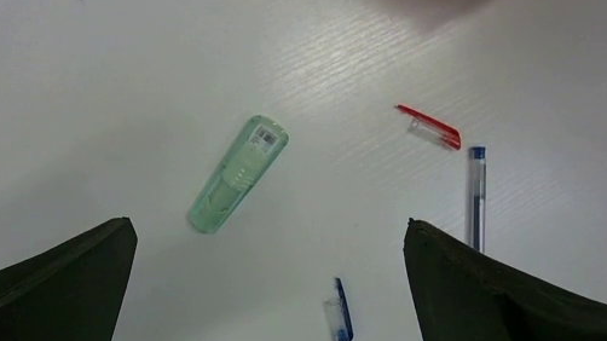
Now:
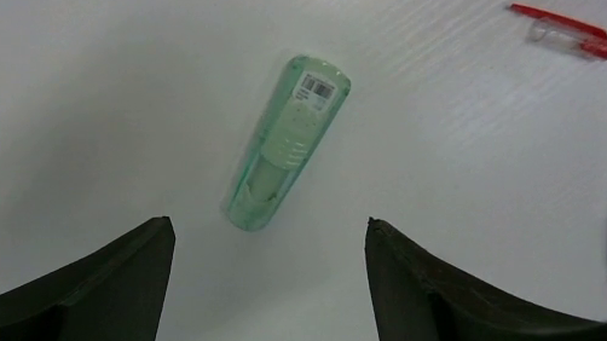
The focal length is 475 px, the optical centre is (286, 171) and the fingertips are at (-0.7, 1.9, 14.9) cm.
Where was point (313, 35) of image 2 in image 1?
[268, 105]
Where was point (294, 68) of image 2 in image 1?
[252, 122]
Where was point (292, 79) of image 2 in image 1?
[250, 128]
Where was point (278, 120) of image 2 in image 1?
[237, 154]
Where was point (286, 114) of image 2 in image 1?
[243, 151]
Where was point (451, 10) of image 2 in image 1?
[360, 102]
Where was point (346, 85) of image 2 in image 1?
[285, 138]
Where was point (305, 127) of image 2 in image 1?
[254, 162]
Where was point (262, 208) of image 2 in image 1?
[216, 216]
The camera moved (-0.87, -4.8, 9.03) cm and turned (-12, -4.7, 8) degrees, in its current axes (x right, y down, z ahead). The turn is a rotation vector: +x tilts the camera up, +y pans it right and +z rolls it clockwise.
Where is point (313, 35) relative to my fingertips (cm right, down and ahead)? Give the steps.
Same point in image 1: (268, 105)
Lens distortion: small
Without the rotation = (268, 105) rotated by (12, 4.7, -8) degrees = (290, 0)
Shift in y = 0 - 35 = -35 px
Pixels from centre = 0 - 171 = -171 px
Depth = (focal length * move down - pixels from centre * move ahead) / shift = (475 * (-4.8) - (-171) * 9.03) / (-35) = (-2280 - (-1544.13)) / (-35) = -735.87 / (-35) = 21.0 cm
Right of the camera = (x - centre x) * depth / focal length = (313 - 286) * 21.0 / 475 = 1.2 cm
Down from the camera = (y - centre y) * depth / focal length = (35 - 171) * 21.0 / 475 = -6.0 cm
From the fingertips = (right, down, depth) - fingertips = (1.2, -6.0, 21.0) - (-0.7, 1.9, 14.9) = (1.9, -7.9, 6.1) cm
Between the fingers? no
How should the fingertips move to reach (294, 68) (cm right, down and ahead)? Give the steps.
Same point in image 1: (252, 122)
Lens distortion: small
Without the rotation = (252, 122) rotated by (12, 4.7, -8) degrees = (276, 21)
Shift in y = 21 - 68 = -47 px
Pixels from centre = 21 - 171 = -150 px
Depth = (focal length * move down - pixels from centre * move ahead) / shift = (475 * (-4.8) - (-150) * 9.03) / (-47) = (-2280 - (-1354.5)) / (-47) = -925.5 / (-47) = 19.7 cm
Right of the camera = (x - centre x) * depth / focal length = (294 - 286) * 19.7 / 475 = 0.3 cm
Down from the camera = (y - centre y) * depth / focal length = (68 - 171) * 19.7 / 475 = -4.3 cm
From the fingertips = (right, down, depth) - fingertips = (0.3, -4.3, 19.7) - (-0.7, 1.9, 14.9) = (1.0, -6.2, 4.8) cm
Between the fingers? no
